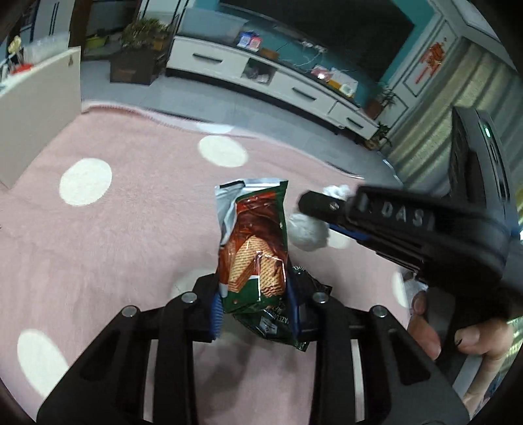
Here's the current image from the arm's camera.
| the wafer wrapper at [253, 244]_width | 3 cm |
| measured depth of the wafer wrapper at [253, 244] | 10 cm |
